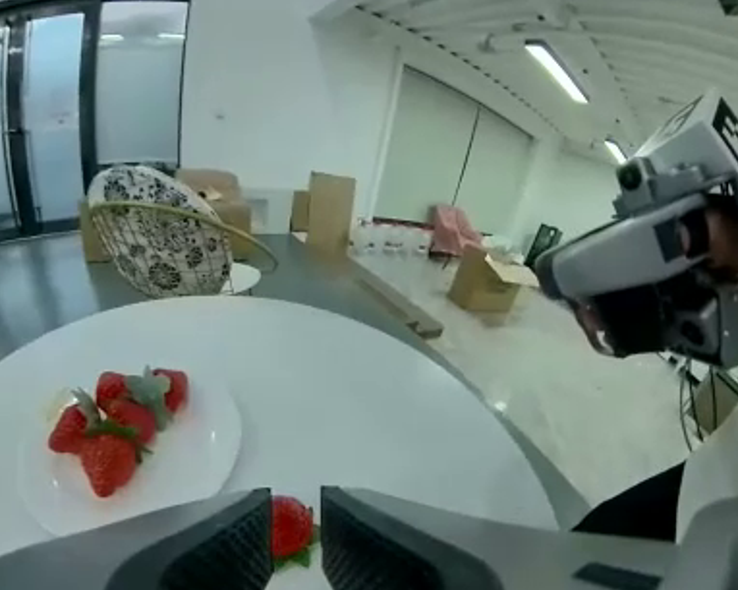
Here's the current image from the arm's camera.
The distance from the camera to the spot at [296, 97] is 2.83 metres.
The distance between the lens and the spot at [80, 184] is 2.07 metres.
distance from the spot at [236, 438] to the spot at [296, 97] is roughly 3.51 metres
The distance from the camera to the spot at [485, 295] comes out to 3.09 metres.
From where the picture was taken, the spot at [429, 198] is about 4.45 metres away.
